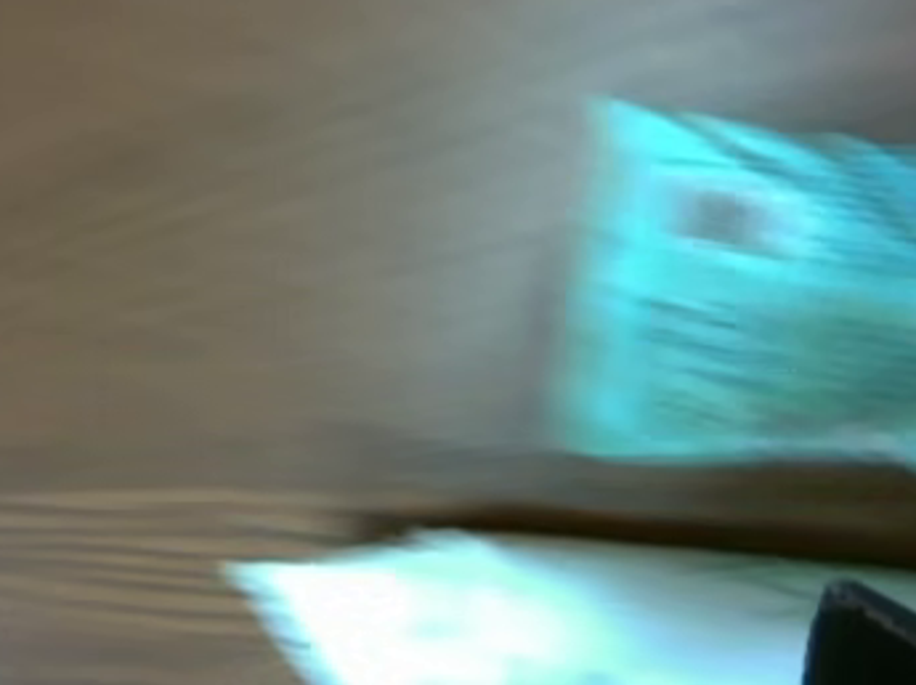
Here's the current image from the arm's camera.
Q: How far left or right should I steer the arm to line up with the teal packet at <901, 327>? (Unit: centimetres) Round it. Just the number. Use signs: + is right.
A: 12
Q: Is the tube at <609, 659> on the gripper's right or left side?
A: right
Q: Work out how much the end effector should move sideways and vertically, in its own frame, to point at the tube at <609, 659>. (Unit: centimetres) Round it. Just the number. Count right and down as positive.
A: (6, 10)
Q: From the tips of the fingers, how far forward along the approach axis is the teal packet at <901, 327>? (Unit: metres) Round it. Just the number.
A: 0.12
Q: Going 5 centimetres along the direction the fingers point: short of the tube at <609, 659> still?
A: yes
